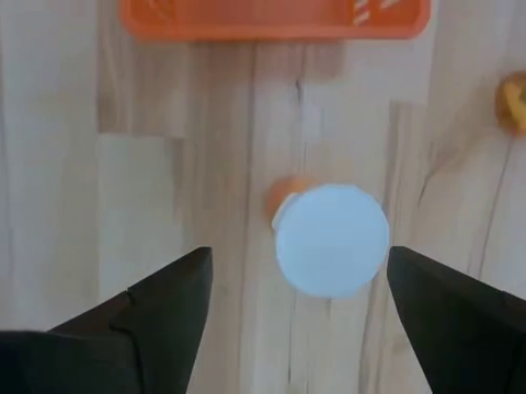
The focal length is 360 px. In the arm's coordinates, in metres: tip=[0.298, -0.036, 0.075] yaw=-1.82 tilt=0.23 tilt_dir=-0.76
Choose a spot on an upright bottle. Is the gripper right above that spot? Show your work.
Upright bottle: pixel (330, 238)
Where the gripper would land: (288, 240)
Gap right in the picture ≈ 0.016 m
Gap up in the picture ≈ 0.000 m
Picture right, in the arm's axes = (cos(yaw), sin(yaw)) = (cos(-1.82), sin(-1.82)) = (-0.247, -0.969)
Picture up, in the arm's axes = (-sin(yaw), cos(yaw)) = (0.969, -0.247)
Move = gap right · picture right + gap up · picture up = 0.016 · (-0.247, -0.969) + 0.000 · (0.969, -0.247) = (-0.004, -0.016) m
Goal = tip + move = (0.298, -0.036) + (-0.004, -0.016) = (0.294, -0.052) m
Distance to move = √((-0.004)² + (-0.016)²) = 0.016 m
Lined up (within 0.02 m)? 0.016 < 0.02, so yes
